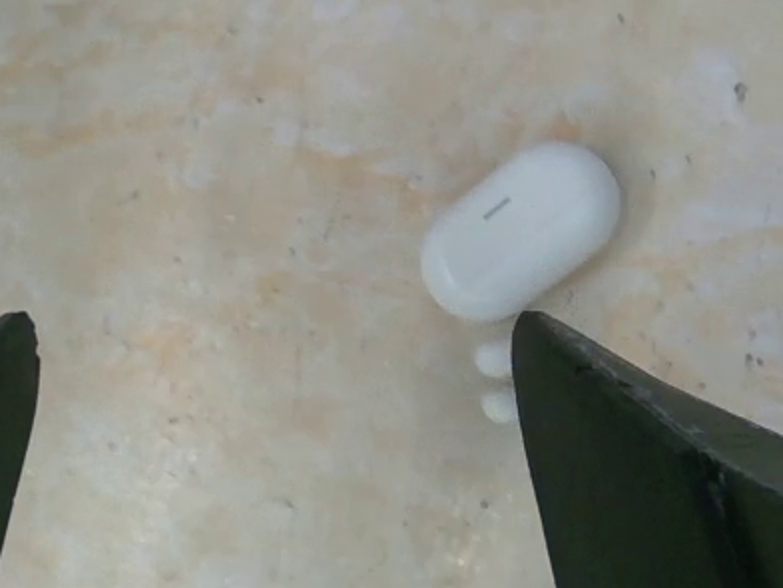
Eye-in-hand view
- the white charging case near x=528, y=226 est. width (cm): 4
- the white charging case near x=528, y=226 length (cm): 7
